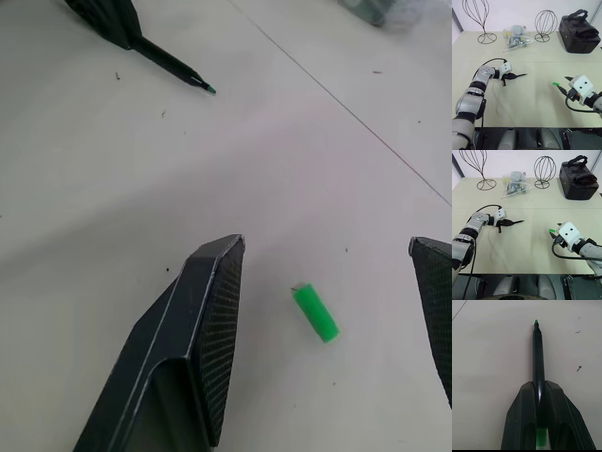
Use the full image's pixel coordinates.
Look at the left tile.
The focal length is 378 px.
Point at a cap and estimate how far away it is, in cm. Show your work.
Pixel: (316, 315)
Endpoints: (297, 284), (333, 338)
Size in the image = sqrt((333 - 297)**2 + (338 - 284)**2) = 65 px
Real size ~ 3.7 cm
Distance from the camera = focal length * real size / size in the image = 378 * 3.7 / 65 = 21.5 cm
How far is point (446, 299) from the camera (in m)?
0.08
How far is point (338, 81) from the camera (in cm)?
36.5
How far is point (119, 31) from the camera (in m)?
0.27
